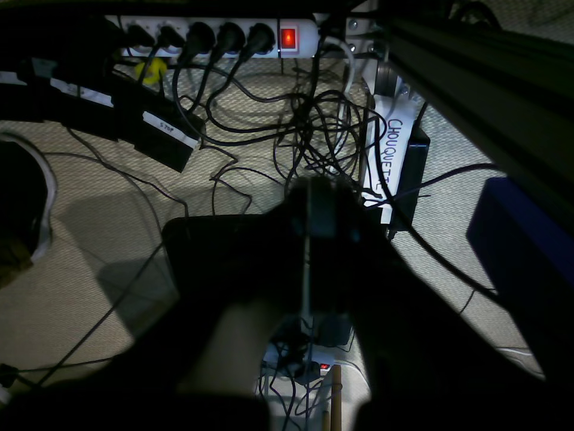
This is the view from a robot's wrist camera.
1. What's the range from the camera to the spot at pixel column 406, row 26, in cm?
Roughly 35 centimetres from the viewpoint.
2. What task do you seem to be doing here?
I can't tell for sure, as no clear task is visible, only my view over a dim area full of tangled cables and plugs.
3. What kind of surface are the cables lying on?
They are lying on a beige, carpet-like surface with a woven texture.
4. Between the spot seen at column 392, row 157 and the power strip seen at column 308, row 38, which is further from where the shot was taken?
Looks like the spot seen at column 392, row 157.
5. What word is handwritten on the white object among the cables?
CHOUQUETTE
